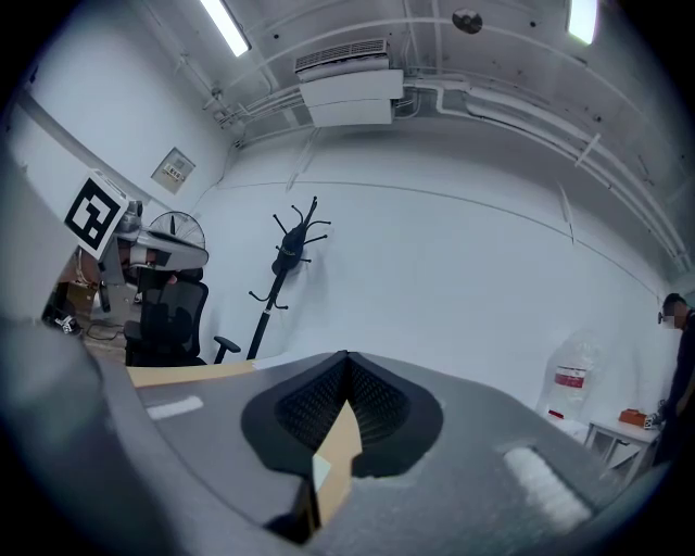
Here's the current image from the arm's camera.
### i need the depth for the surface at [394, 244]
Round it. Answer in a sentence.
The surface at [394, 244] lies at roughly 3 ft from the camera.

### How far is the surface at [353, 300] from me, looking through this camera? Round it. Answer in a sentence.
The surface at [353, 300] is at a depth of 3 ft.

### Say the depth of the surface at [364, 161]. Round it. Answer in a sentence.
From where the picture was taken, the surface at [364, 161] is about 4 ft away.

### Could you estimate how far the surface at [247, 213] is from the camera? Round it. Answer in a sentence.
The estimated depth of the surface at [247, 213] from the camera is 5 ft.

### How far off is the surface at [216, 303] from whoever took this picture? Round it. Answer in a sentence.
Along the camera's viewing axis, the surface at [216, 303] is 4 ft out.

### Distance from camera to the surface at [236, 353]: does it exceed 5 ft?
no

